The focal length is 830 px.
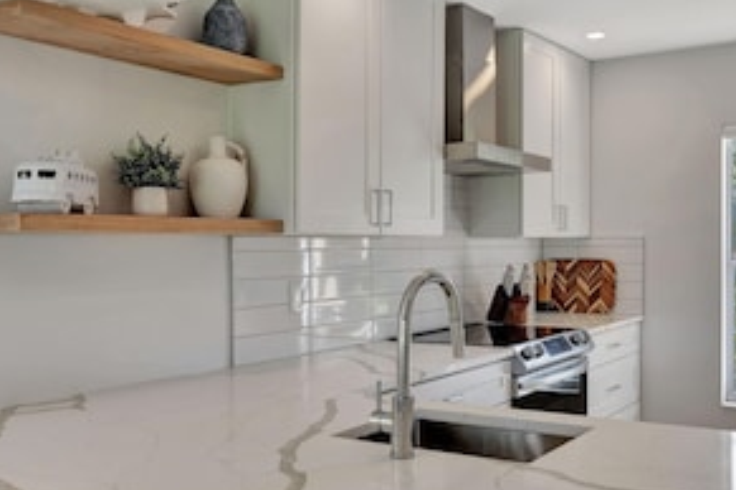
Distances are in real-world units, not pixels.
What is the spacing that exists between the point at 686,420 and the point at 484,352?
1723mm

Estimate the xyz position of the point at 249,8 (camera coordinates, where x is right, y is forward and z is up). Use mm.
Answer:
(-381, 2857, 781)

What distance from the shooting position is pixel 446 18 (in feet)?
11.8

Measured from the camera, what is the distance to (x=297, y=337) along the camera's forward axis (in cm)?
314

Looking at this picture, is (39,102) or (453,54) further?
(453,54)

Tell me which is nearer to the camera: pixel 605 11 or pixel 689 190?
pixel 605 11

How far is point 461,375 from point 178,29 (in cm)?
149

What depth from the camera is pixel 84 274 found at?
246cm

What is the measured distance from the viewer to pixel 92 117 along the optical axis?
250cm

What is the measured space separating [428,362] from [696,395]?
6.57 ft

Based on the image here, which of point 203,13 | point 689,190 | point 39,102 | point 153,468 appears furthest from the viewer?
point 689,190

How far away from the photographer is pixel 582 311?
4582mm

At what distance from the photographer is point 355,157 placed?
299 centimetres

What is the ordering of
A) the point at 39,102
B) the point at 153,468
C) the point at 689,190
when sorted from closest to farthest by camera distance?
the point at 153,468 < the point at 39,102 < the point at 689,190

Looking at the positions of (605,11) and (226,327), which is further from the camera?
(605,11)

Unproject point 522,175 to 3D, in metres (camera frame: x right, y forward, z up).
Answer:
(0.76, 4.03, 0.34)

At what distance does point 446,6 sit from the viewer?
140 inches

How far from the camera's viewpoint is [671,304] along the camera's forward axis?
14.3 ft

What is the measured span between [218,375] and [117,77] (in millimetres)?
969

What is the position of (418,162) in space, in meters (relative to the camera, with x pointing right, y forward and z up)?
(0.21, 3.33, 0.33)

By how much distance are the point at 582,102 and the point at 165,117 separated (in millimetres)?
2651

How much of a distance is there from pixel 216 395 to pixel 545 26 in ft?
8.15

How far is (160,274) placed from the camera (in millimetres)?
2676
